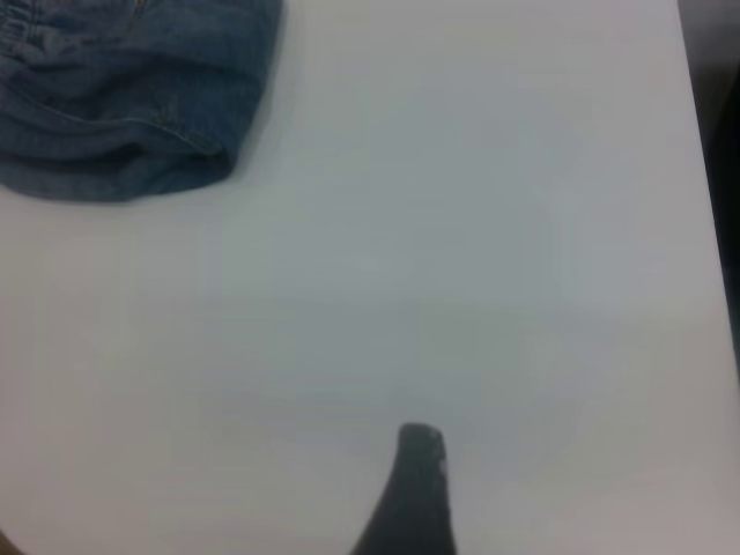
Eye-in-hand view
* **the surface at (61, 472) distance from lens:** 16.0 inches
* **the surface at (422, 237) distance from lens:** 19.4 inches
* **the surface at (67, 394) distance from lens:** 17.0 inches
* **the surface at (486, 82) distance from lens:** 22.7 inches
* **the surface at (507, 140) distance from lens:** 21.3 inches
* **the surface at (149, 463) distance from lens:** 16.1 inches
